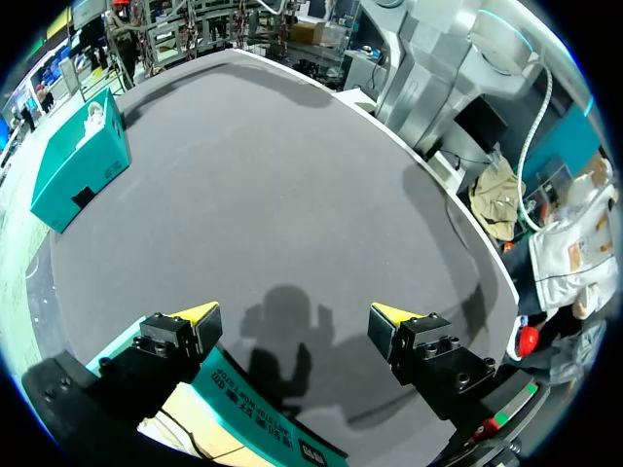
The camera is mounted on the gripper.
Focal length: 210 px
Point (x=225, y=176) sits 0.367 m from the camera.
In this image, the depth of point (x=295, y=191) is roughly 0.377 m.
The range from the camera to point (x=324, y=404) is 0.238 m.
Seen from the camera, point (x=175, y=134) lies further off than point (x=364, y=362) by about 0.122 m.
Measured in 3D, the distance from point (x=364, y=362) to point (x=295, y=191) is 0.324 m.
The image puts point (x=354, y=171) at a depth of 0.421 m.
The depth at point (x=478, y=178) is 1.006 m.
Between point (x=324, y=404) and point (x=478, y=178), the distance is 1.532 m.
